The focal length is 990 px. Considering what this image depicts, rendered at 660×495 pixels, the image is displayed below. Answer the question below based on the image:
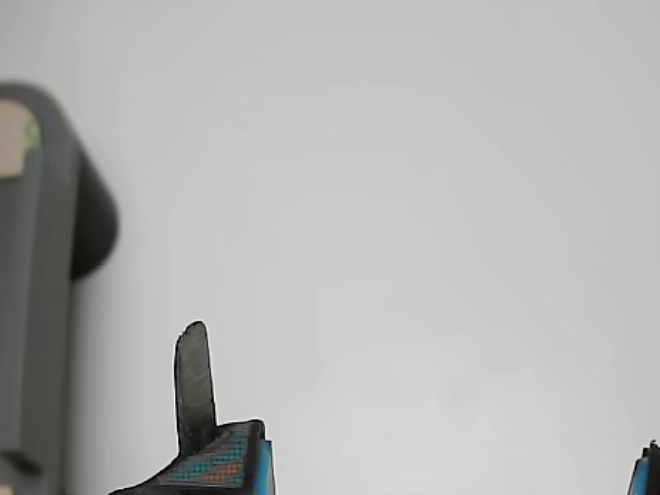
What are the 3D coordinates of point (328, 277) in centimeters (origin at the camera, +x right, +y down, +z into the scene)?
(0.0, 1.0, 31.6)

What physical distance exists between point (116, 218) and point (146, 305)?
0.117 ft

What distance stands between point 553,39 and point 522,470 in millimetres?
159

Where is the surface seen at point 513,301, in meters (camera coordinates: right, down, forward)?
(0.057, 0.017, 0.302)

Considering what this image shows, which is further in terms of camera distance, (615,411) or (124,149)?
(124,149)

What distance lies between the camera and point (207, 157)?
344 millimetres

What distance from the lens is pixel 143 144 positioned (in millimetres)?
351

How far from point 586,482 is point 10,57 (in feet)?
0.912

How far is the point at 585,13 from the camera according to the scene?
0.349m

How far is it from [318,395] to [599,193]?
11.3 centimetres

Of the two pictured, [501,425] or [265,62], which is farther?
[265,62]

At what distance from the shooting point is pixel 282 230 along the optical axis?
0.326 m

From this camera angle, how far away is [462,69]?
0.345m

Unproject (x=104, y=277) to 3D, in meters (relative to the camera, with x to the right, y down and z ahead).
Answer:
(-0.077, 0.010, 0.330)

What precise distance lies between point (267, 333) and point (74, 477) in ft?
0.259

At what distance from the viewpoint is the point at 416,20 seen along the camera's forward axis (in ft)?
1.172

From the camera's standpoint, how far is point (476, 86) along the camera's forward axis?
1.116 feet

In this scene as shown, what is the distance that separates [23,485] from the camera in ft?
0.816

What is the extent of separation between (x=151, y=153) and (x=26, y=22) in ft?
0.329

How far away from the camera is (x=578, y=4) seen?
35.1 centimetres
